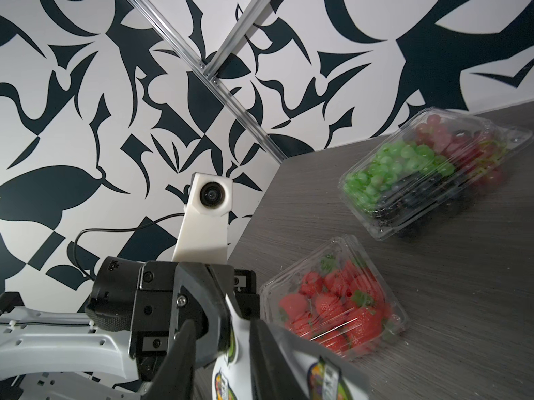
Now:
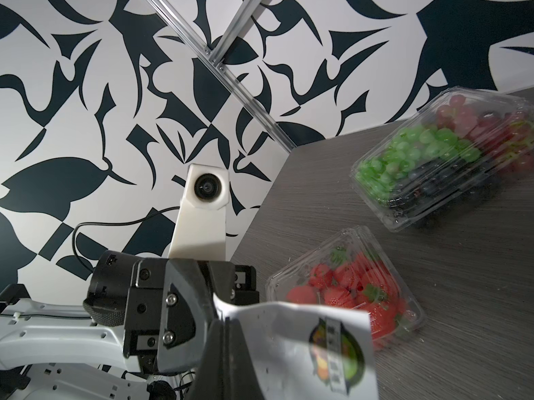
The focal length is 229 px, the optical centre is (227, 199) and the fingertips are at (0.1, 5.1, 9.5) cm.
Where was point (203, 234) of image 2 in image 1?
[206, 239]
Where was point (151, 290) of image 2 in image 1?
[157, 293]
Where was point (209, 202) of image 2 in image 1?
[213, 208]
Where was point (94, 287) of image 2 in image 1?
[96, 293]
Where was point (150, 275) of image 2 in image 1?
[153, 278]
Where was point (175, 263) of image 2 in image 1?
[184, 266]
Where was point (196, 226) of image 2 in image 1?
[200, 231]
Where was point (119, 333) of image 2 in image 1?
[118, 339]
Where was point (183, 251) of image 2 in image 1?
[187, 254]
